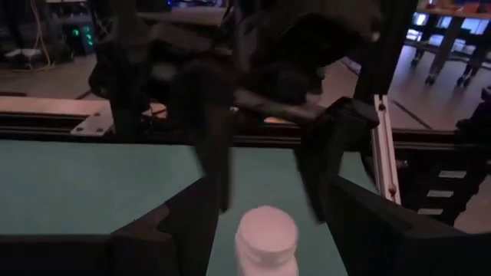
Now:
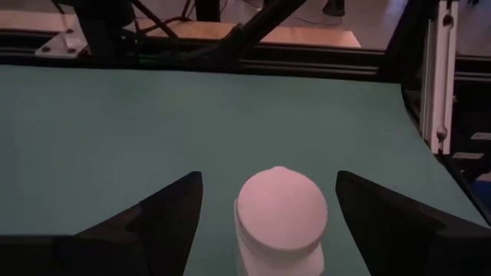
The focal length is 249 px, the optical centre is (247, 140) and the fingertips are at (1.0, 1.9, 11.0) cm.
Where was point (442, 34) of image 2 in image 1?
[379, 117]
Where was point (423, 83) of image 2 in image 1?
[374, 151]
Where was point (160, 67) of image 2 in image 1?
[170, 142]
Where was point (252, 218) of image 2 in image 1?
[248, 232]
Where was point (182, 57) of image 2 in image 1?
[188, 134]
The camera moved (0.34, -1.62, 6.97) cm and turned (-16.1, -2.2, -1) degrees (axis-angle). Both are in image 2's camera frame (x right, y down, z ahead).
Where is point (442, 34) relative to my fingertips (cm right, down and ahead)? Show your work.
In image 1: (379, 117)
Lens distortion: small
With the camera's turn undone = (379, 117) rotated by (16.1, 2.2, 1) degrees = (402, 44)
Disparity in x = 402 - 442 = -40 px
Pixels from centre = 402 - 247 = 155 px
Depth = (focal length * move right - pixels from centre * move ahead) / disparity = (249 * 0.34 - 155 * 6.97) / (-40) = (84.66 - 1080.35) / (-40) = -995.69 / (-40) = 24.9 cm
Right of the camera: about 19.7 cm
Down from the camera: about -10.7 cm
Offset = (right, down, depth) - fingertips = (19.7, -10.7, 24.9) - (1.0, 1.9, 11.0) = (18.7, -12.6, 13.9) cm
Between the fingers? no
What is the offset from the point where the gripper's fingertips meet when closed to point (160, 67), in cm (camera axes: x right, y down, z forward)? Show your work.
In image 1: (170, 142)
Lens distortion: small
With the camera's turn undone = (170, 142) rotated by (16.1, 2.2, 1) degrees = (178, 69)
Disparity in x = 178 - 160 = 18 px
Pixels from centre = 178 - 247 = -69 px
Depth = (focal length * move right - pixels from centre * move ahead) / disparity = (249 * 0.34 - (-69) * 6.97) / 18 = (84.66 - (-480.93)) / 18 = 565.59 / 18 = 31.4 cm
Right of the camera = (x - centre x) * depth / focal length = (160 - 247) * 31.4 / 249 = -11.0 cm
Down from the camera = (y - centre y) * depth / focal length = (67 - 140) * 31.4 / 249 = -9.2 cm
Offset = (right, down, depth) - fingertips = (-11.0, -9.2, 31.4) - (1.0, 1.9, 11.0) = (-12.0, -11.1, 20.4) cm
Between the fingers? no
